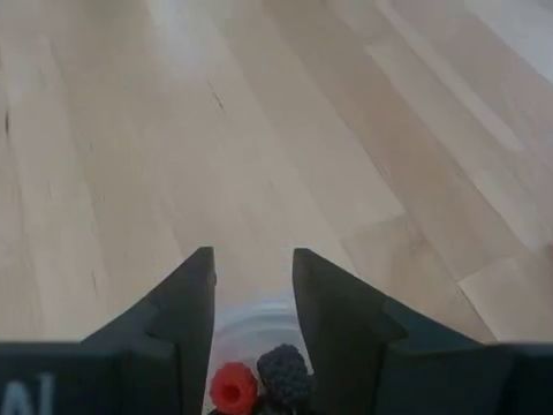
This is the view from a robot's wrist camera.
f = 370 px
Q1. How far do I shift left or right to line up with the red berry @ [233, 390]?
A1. 0.7 cm to the left, roughly.

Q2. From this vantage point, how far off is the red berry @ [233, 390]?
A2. I'd estimate 17.7 cm.

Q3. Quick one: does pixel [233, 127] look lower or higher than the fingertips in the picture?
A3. In the picture, pixel [233, 127] appears higher than the fingertips.

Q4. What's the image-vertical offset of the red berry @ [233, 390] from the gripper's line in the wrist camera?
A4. About 8.9 cm down.

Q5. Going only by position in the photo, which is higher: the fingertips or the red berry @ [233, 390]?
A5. In the photo, the fingertips appear higher than the red berry @ [233, 390].

